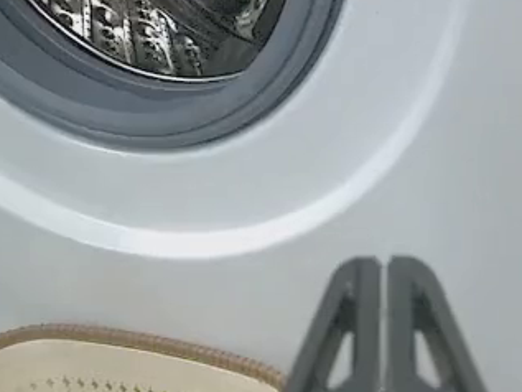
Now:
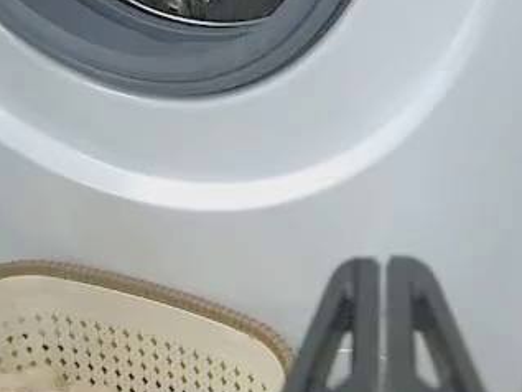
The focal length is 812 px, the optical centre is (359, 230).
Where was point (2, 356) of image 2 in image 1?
out of view
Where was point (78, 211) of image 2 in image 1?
[82, 271]
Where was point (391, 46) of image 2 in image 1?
[370, 81]
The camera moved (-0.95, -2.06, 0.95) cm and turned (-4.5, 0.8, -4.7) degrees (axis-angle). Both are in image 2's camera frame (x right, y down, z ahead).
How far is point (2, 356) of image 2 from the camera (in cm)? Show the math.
Same point in image 1: out of view, so can't triangulate
Estimated depth ≈ 66.9 cm
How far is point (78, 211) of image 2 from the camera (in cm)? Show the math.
Same point in image 1: (82, 271)
Lens distortion: small
With the camera's turn undone = (82, 271) rotated by (4.5, -0.8, 4.7) degrees = (69, 184)
Parallax in y = 184 - 211 = -27 px
Pixels from centre = 184 - 230 = -46 px
Depth = (focal length · move down - pixels from centre · move ahead) / parallax = (812 · (-2.06) - (-46) · 0.95) / (-27) = (-1672.72 - (-43.7)) / (-27) = -1629.02 / (-27) = 60.3 cm
